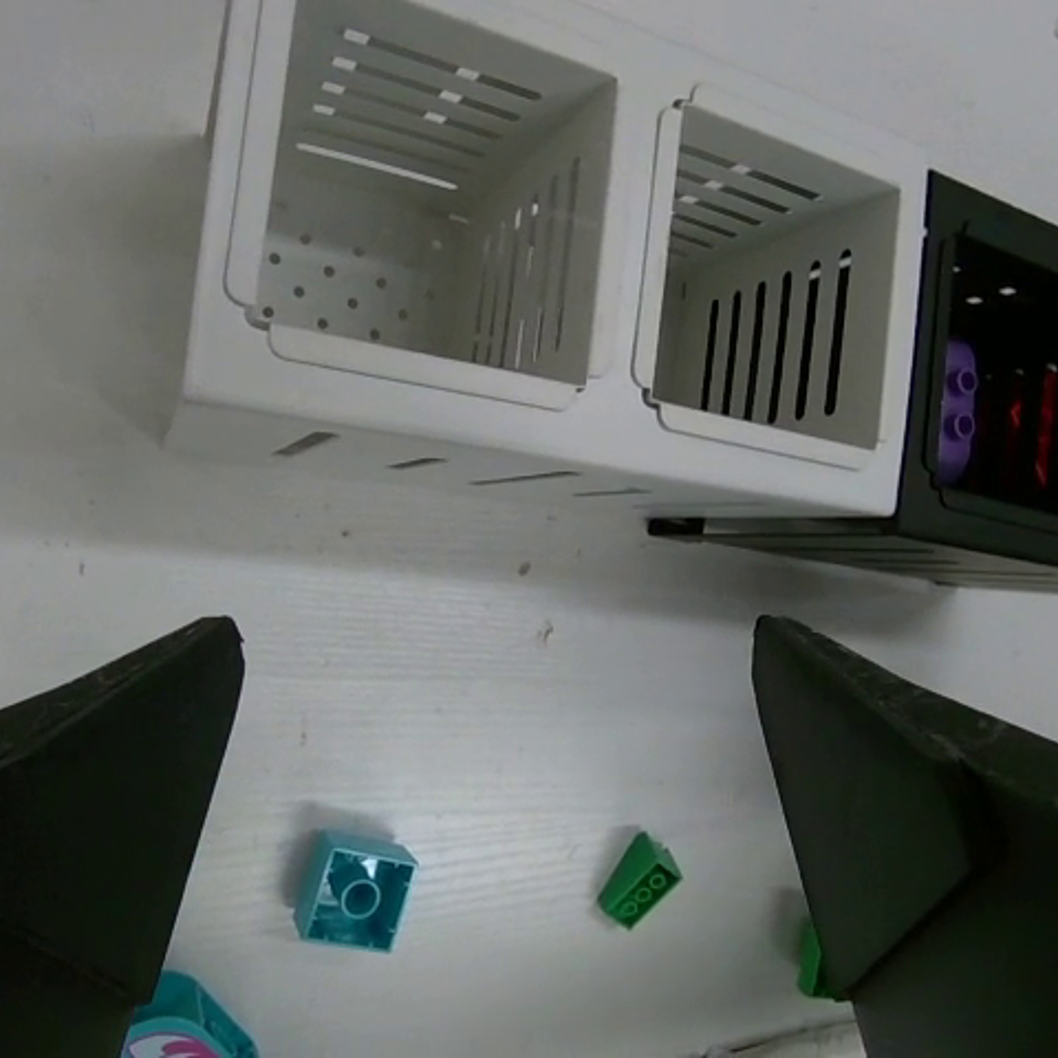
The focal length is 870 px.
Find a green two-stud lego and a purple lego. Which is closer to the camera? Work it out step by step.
Green two-stud lego: at (642, 880), depth ≈ 34.3 cm
Purple lego: at (962, 395), depth ≈ 30.5 cm
Depths: 30.5 < 34.3
Closer: purple lego
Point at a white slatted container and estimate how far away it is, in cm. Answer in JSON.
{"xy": [446, 270], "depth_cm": 29.6}
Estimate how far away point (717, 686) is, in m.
0.37
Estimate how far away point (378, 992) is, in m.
0.31
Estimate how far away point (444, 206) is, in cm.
29.0
